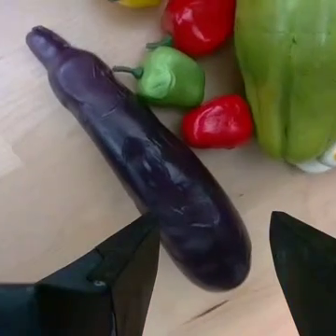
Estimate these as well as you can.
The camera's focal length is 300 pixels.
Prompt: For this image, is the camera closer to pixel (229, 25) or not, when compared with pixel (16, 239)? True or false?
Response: true

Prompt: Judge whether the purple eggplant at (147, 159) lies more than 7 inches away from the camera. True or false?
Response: false

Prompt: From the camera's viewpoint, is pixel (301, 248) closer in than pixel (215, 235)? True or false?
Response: true

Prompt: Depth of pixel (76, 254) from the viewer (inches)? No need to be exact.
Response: 3 inches from the camera.

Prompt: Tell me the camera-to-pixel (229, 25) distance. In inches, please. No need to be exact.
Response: Close to 5 inches.

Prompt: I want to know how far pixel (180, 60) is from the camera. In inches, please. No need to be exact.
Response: I'd estimate 5 inches.

